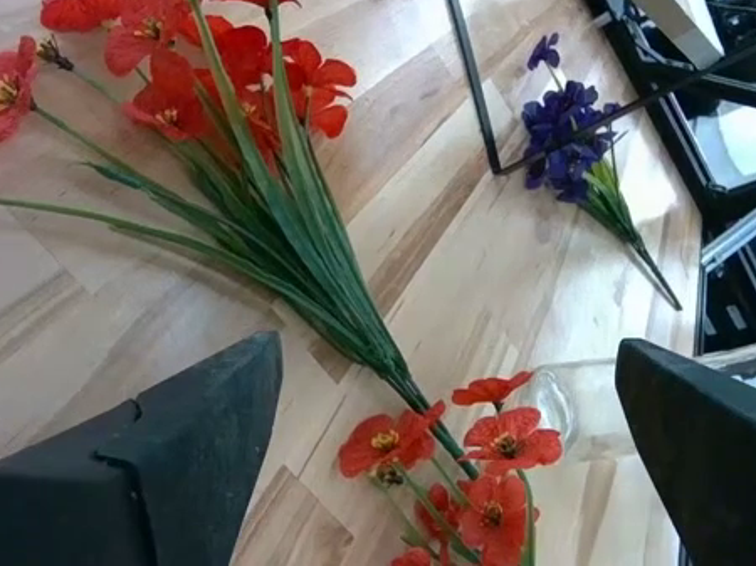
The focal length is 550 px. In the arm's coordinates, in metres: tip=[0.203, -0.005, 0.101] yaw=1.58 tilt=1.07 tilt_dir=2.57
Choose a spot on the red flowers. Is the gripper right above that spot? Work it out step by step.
Red flowers: pixel (227, 121)
Going straight down, the gripper lands at: (196, 434)
Offset right in the picture ≈ -0.023 m (as if seen from straight overhead; perspective puts the point's pixel right of the landing spot)
Offset up in the picture ≈ 0.100 m
Picture right, in the arm's axes = (cos(yaw), sin(yaw)) = (cos(1.58), sin(1.58)) = (-0.009, 1.000)
Picture up, in the arm's axes = (-sin(yaw), cos(yaw)) = (-1.000, -0.009)
Move = offset right · picture right + offset up · picture up = -0.023 · (-0.009, 1.000) + 0.100 · (-1.000, -0.009) = (-0.100, -0.024) m
Goal = tip + move = (0.203, -0.005) + (-0.100, -0.024) = (0.103, -0.029) m
Distance to move = √((-0.100)² + (-0.024)²) = 0.103 m
Lined up (within 0.02 m)? 0.103 ≥ 0.02, so no
